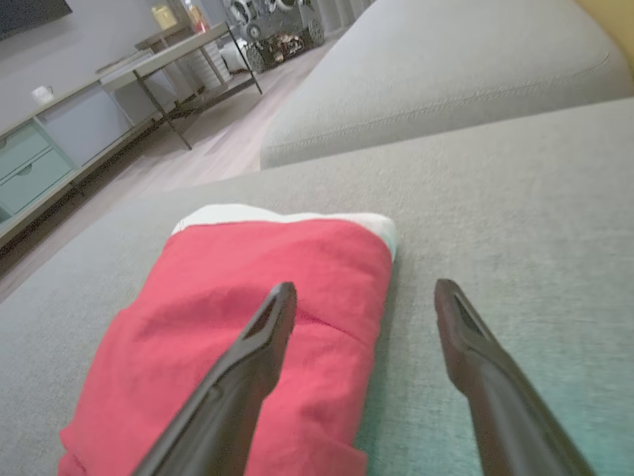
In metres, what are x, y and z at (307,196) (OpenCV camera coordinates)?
(-0.007, -0.035, 0.299)

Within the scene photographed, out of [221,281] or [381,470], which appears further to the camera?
[221,281]

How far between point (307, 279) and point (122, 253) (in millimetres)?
300

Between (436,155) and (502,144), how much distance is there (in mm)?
50

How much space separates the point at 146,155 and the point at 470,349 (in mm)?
2729

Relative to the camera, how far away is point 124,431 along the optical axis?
0.141 m

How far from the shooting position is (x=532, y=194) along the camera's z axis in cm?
18.5

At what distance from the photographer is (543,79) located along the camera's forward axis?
39.5cm

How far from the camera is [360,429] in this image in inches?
5.09

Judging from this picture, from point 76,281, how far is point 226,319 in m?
0.304

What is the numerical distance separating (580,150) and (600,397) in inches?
6.49

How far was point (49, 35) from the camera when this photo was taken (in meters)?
2.407

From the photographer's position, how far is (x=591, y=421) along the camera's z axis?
96mm

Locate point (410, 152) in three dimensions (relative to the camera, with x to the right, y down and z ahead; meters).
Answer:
(0.080, -0.074, 0.294)

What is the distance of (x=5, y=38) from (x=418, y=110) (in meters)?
2.717

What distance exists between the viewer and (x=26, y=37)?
2.285 metres

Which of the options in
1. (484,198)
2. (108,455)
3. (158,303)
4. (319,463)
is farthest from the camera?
(484,198)

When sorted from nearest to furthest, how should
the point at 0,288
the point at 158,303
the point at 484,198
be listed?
the point at 158,303 < the point at 484,198 < the point at 0,288

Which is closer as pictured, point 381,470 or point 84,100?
point 381,470

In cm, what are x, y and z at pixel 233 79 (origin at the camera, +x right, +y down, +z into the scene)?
(-74.9, -143.6, 334.5)

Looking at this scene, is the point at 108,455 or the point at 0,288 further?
the point at 0,288

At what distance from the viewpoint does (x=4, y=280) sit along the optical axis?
1.750 metres

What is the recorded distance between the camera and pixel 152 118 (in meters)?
2.629
